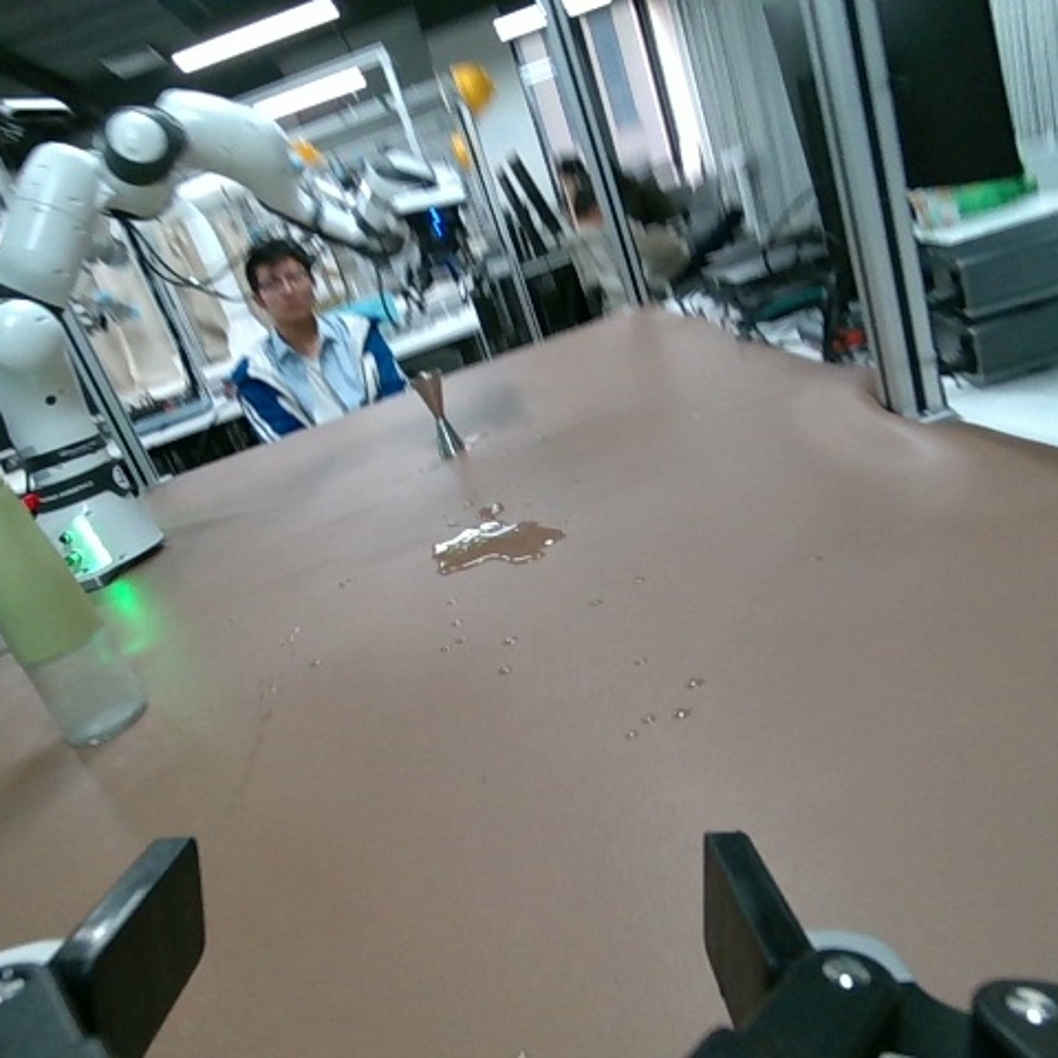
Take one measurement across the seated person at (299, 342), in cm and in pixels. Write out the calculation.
Real size ~ 37.8 cm
Edges: (236, 396), (336, 313)
Size in the image = sqrt((336 - 236)**2 + (396 - 313)**2) = 130 px
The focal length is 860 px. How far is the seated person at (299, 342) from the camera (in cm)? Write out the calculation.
Distance = focal length * real size / size in the image = 860 * 37.8 / 130 = 250.1 cm
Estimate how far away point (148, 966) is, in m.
0.126
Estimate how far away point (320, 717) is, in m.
0.628
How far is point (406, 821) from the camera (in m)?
0.482
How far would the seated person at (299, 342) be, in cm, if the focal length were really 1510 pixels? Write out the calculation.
Distance = focal length * real size / size in the image = 1510 * 37.8 / 130 = 439.1 cm
